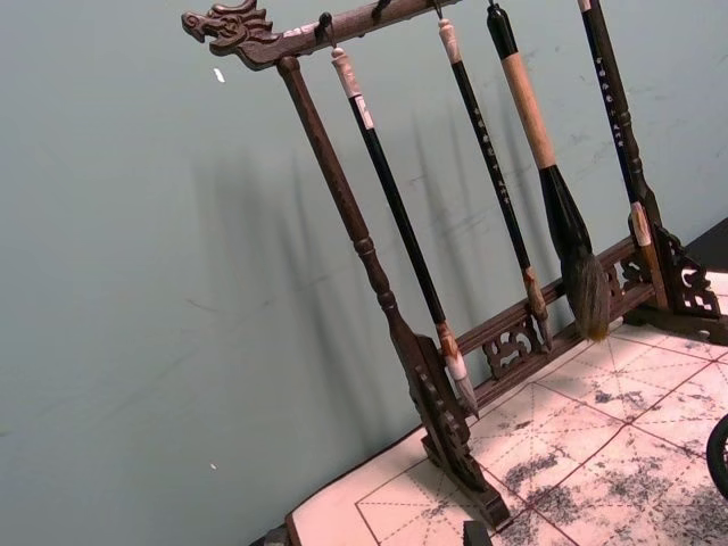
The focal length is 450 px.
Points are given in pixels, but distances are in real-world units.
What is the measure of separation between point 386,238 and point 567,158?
211 mm

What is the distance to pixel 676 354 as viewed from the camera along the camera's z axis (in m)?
0.337

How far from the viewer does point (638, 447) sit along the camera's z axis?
0.282m

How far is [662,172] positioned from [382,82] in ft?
1.122

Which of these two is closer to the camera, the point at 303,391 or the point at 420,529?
the point at 420,529

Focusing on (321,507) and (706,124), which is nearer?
(321,507)

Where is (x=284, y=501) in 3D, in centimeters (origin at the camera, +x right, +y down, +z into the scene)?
(-7.3, 21.2, 40.2)

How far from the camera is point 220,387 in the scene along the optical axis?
373 mm

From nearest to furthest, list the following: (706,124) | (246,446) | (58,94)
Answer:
(58,94)
(246,446)
(706,124)

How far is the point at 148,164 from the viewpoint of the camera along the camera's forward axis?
1.091ft

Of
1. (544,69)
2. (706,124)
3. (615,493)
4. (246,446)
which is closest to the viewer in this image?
(615,493)

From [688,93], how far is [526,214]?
0.253m

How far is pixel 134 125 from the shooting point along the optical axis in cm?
32.6

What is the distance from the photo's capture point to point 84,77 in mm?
311

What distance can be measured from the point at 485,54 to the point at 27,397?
1.534 ft

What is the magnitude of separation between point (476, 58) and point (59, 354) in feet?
1.381

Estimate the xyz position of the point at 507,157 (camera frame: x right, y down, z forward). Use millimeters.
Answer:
(137, -105, 431)

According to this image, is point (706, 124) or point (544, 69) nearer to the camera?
point (544, 69)

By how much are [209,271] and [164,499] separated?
196mm

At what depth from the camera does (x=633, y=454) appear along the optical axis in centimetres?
28.0

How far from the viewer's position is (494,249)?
1.442 feet

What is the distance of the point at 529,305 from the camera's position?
33.0 cm

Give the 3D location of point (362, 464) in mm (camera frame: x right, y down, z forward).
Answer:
(-3, 161, 362)
